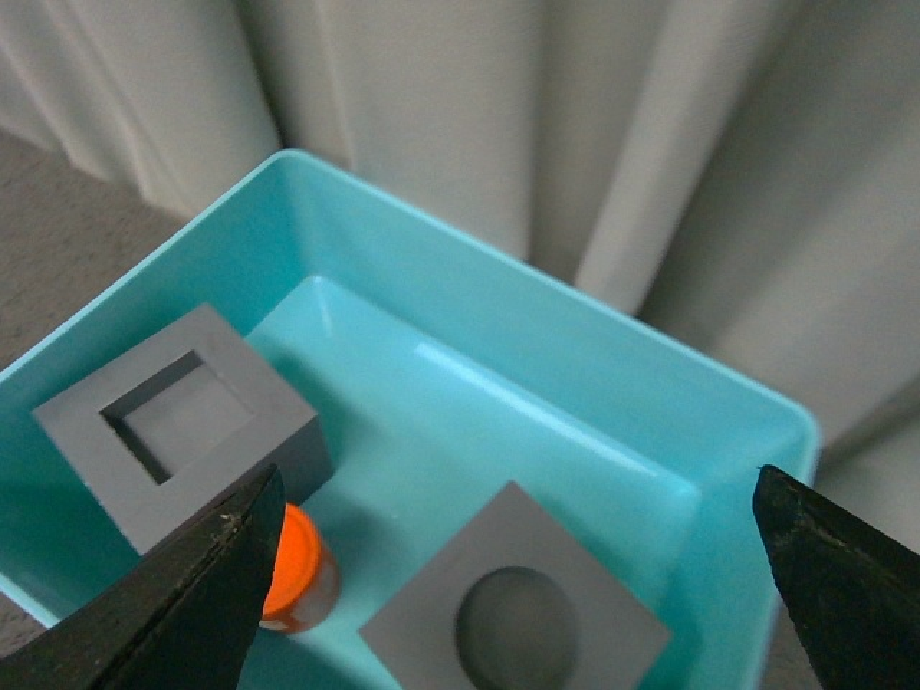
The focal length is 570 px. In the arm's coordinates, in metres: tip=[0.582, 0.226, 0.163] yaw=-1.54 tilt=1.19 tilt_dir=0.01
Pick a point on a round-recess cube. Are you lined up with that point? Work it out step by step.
Round-recess cube: at (516, 624)
Going straight down, the gripper lands at: (452, 650)
Offset right in the picture ≈ 0.026 m
Offset up in the picture ≈ 0.012 m
Picture right, in the arm's axes = (cos(yaw), sin(yaw)) = (cos(-1.54), sin(-1.54)) = (0.031, -1.000)
Picture up, in the arm's axes = (-sin(yaw), cos(yaw)) = (1.000, 0.031)
Move = offset right * picture right + offset up * picture up = 0.026 * (0.031, -1.000) + 0.012 * (1.000, 0.031) = (0.013, -0.026) m
Goal = tip + move = (0.582, 0.226) + (0.013, -0.026) = (0.595, 0.200) m
Length of the move = sqrt(0.013^2 + (-0.026)^2) = 0.029 m
Lined up (within 0.02 m)? 0.029 >= 0.02, so no
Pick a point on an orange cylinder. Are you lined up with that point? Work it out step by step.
Orange cylinder: at (296, 561)
Going straight down, the gripper lands at: (452, 650)
Offset right in the picture ≈ -0.063 m
Offset up in the picture ≈ 0.030 m
Picture right, in the arm's axes = (cos(yaw), sin(yaw)) = (cos(-1.54), sin(-1.54)) = (0.031, -1.000)
Picture up, in the arm's axes = (-sin(yaw), cos(yaw)) = (1.000, 0.031)
Move = offset right * picture right + offset up * picture up = -0.063 * (0.031, -1.000) + 0.030 * (1.000, 0.031) = (0.028, 0.064) m
Goal = tip + move = (0.582, 0.226) + (0.028, 0.064) = (0.610, 0.290) m
Length of the move = sqrt(0.028^2 + 0.064^2) = 0.070 m
Lined up (within 0.02 m)? 0.070 >= 0.02, so no
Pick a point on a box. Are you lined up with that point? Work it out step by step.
Box: at (433, 272)
Going straight down, the gripper lands at: (452, 650)
Offset right in the picture ≈ -0.016 m
Offset up in the picture ≈ 0.197 m
Picture right, in the arm's axes = (cos(yaw), sin(yaw)) = (cos(-1.54), sin(-1.54)) = (0.031, -1.000)
Picture up, in the arm's axes = (-sin(yaw), cos(yaw)) = (1.000, 0.031)
Move = offset right * picture right + offset up * picture up = -0.016 * (0.031, -1.000) + 0.197 * (1.000, 0.031) = (0.197, 0.022) m
Goal = tip + move = (0.582, 0.226) + (0.197, 0.022) = (0.779, 0.248) m
Length of the move = sqrt(0.197^2 + 0.022^2) = 0.198 m
Lined up (within 0.02 m)? 0.198 >= 0.02, so no
